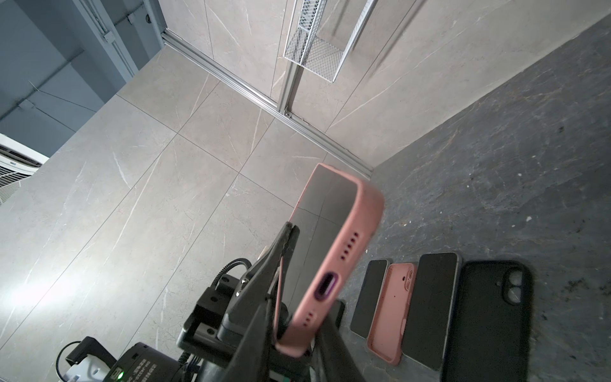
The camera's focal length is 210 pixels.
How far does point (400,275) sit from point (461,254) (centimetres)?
11.3 cm
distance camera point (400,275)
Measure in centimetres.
39.5 cm
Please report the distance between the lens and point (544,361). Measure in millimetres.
189 mm
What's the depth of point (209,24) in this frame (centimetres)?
69.7 cm
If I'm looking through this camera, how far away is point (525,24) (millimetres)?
361 mm
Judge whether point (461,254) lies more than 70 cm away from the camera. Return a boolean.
False
